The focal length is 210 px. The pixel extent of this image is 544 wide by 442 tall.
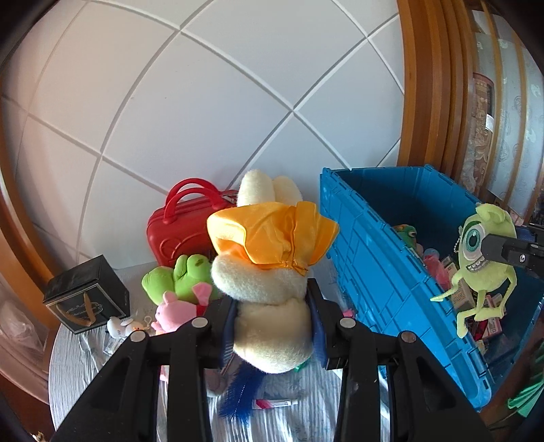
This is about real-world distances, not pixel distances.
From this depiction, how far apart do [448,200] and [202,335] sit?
69.4cm

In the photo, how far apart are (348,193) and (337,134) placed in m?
0.355

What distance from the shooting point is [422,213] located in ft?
1.894

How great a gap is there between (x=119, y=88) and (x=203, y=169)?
375 millimetres

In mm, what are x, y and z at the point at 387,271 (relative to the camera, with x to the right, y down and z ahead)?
(175, 62, 275)

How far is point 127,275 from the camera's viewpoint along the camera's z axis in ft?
2.113

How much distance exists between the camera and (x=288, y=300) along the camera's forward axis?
0.094 metres

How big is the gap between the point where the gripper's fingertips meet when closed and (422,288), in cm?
21.4

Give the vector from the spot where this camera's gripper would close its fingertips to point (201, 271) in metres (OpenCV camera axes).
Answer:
(-0.156, 0.056, 0.311)

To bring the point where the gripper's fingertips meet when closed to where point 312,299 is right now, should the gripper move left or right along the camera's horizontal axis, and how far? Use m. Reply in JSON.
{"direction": "right", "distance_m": 0.020}

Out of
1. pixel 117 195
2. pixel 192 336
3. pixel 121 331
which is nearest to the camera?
pixel 192 336

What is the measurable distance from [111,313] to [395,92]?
125.4cm

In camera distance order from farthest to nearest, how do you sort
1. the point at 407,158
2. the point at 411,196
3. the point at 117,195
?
the point at 407,158
the point at 411,196
the point at 117,195

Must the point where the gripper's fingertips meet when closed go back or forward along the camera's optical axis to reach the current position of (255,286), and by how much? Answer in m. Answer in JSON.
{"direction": "back", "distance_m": 0.040}

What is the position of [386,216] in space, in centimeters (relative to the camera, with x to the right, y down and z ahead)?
(37.6, -4.5, 60.8)

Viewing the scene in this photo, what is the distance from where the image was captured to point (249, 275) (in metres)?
0.092

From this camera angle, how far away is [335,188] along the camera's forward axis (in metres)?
0.441

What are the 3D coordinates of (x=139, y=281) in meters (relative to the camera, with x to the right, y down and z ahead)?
(-0.472, 0.183, 0.625)

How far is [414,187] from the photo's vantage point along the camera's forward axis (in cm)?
57.3

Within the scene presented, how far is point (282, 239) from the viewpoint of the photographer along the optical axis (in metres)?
0.100

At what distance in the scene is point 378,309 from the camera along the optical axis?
0.304m

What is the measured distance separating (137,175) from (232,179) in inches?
11.86

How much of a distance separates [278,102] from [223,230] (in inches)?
22.32

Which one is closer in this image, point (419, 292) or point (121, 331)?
point (419, 292)

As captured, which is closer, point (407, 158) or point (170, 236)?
point (170, 236)

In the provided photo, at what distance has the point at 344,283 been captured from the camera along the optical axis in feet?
1.490

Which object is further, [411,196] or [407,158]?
[407,158]
